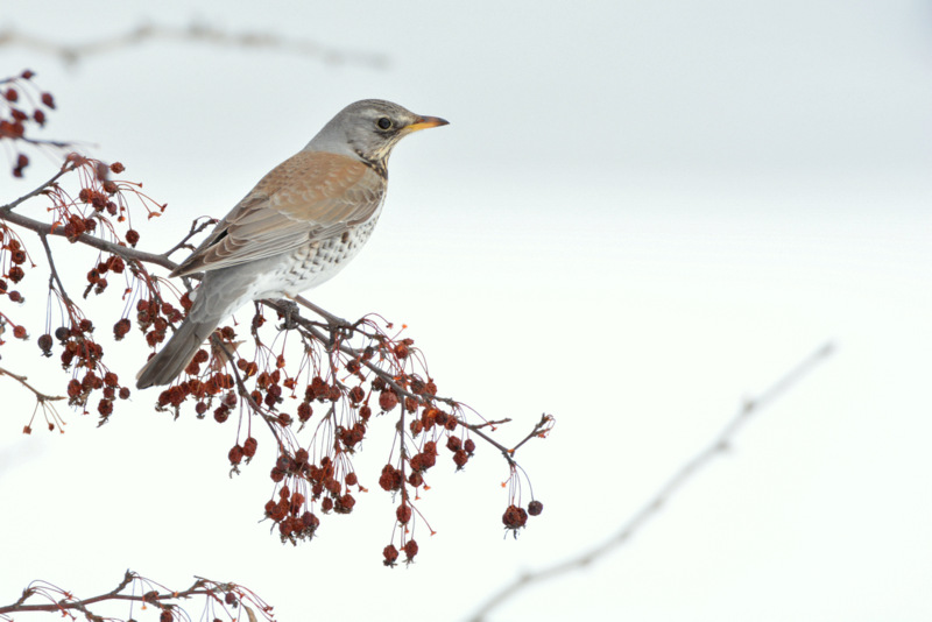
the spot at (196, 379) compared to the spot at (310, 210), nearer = spot at (196, 379)
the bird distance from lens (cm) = 78
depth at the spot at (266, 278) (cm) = 75
